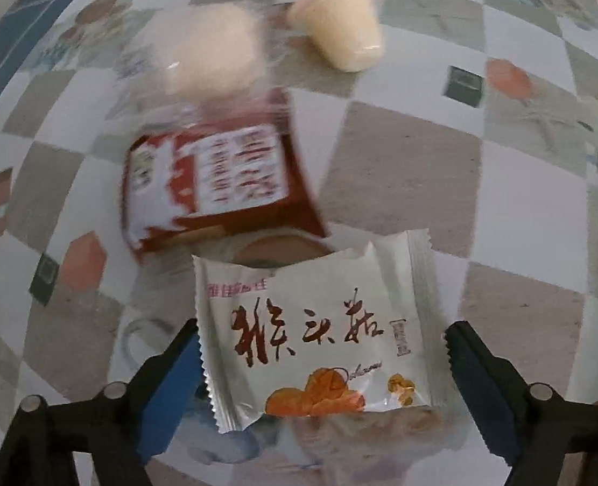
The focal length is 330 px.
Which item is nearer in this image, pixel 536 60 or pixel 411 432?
pixel 411 432

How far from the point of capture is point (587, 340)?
0.338 feet

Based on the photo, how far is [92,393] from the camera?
12.1 cm

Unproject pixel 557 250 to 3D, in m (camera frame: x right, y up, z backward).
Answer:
(0.115, -0.005, -0.115)

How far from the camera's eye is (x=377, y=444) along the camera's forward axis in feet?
0.349

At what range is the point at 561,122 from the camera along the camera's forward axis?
130 millimetres

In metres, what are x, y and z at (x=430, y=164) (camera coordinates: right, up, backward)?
(0.056, 0.033, -0.131)

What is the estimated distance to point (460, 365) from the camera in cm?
9.3

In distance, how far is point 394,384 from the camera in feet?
0.321

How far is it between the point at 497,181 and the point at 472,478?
0.130 metres

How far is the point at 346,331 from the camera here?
0.332 ft

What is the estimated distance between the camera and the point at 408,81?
143 millimetres

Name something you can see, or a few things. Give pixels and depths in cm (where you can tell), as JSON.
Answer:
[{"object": "jelly cup", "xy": [339, 25], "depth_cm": 12.3}, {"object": "white snack packet", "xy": [319, 336], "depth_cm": 10.1}, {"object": "blurred clear-wrapped bun", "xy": [211, 50]}, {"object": "red packet", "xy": [211, 185], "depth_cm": 11.2}, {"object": "bench", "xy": [405, 169], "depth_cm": 13.2}]

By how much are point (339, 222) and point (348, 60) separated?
0.251 ft

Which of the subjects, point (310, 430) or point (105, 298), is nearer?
point (310, 430)

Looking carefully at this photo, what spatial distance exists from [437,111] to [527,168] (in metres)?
0.051

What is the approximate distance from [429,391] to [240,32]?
0.508 feet
